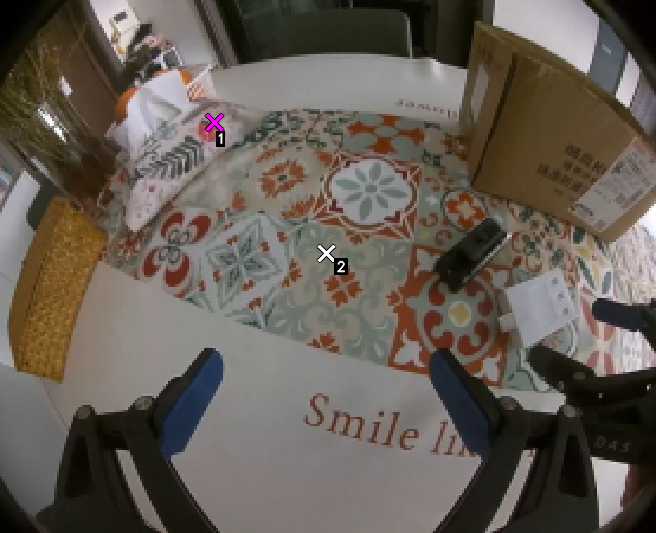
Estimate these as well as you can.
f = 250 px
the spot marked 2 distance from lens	8.1 inches.
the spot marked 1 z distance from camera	9.7 inches.
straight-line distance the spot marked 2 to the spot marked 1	8.8 inches.
